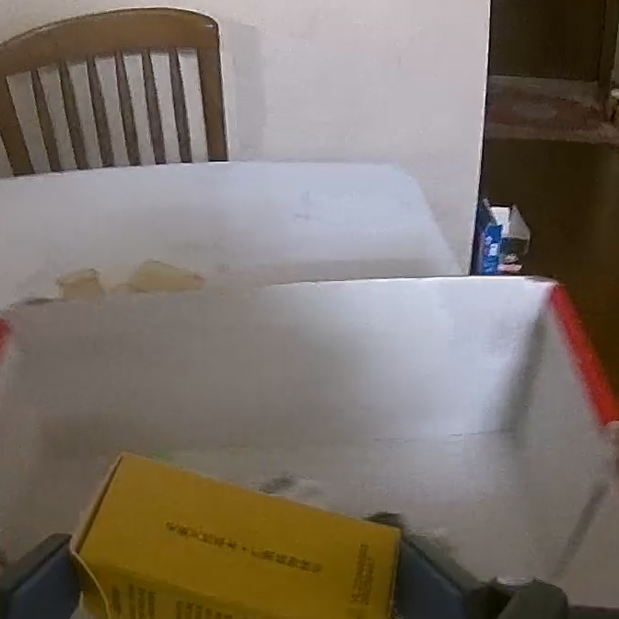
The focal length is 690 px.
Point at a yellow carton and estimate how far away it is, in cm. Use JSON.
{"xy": [217, 566], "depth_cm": 12.9}
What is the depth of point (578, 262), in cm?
174.8
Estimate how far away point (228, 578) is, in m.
0.13
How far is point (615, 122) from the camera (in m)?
2.33
